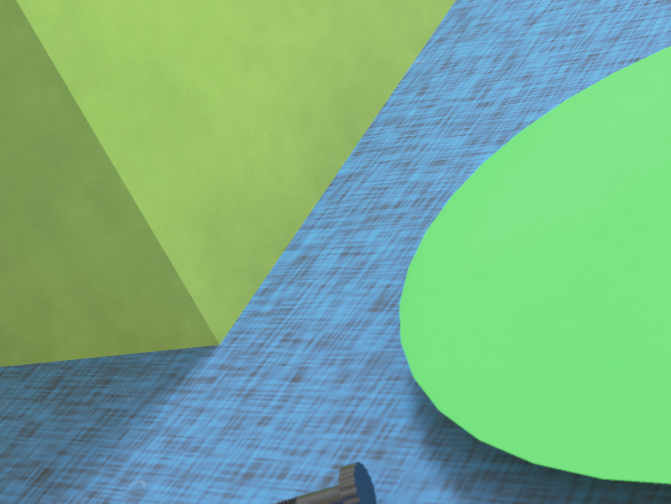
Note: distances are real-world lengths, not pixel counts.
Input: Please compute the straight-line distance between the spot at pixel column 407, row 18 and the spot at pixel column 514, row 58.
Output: 6.4 cm
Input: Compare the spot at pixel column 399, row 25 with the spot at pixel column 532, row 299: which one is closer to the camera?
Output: the spot at pixel column 532, row 299
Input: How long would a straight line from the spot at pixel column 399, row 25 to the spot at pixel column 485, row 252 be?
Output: 20.3 cm
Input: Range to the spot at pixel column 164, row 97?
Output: 42.8 cm
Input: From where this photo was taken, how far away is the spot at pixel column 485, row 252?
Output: 38.8 cm
